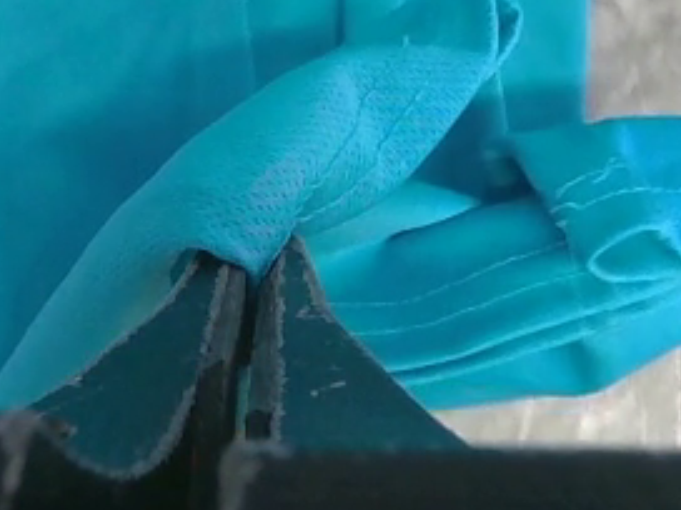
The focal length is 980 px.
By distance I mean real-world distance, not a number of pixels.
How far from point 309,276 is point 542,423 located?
0.27 meters

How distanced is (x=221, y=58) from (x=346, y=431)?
22.2cm

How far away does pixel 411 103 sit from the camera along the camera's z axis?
6.38 inches

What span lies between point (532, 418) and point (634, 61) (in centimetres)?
13.6

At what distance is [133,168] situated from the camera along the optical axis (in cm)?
24.3

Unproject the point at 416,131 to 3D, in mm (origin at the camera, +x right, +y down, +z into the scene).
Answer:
(13, -21, 162)

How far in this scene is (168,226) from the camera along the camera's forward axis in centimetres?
13.7

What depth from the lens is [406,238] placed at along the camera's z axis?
0.20 m

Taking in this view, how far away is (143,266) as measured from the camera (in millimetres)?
142

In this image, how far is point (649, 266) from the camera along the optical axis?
19.9 cm

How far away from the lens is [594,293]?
199mm

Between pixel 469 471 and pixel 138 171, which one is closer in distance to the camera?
pixel 469 471

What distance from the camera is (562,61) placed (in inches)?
12.81

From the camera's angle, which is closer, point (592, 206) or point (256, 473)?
point (256, 473)

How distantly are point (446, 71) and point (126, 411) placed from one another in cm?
10.2

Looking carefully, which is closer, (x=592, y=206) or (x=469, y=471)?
(x=469, y=471)

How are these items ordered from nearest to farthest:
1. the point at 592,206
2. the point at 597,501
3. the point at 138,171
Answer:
1. the point at 597,501
2. the point at 592,206
3. the point at 138,171

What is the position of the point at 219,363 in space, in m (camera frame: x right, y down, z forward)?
(-0.012, 0.010, 0.094)

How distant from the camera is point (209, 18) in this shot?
0.24m

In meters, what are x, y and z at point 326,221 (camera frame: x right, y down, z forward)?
(-0.002, -0.005, 0.151)

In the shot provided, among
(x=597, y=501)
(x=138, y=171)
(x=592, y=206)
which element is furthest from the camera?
(x=138, y=171)
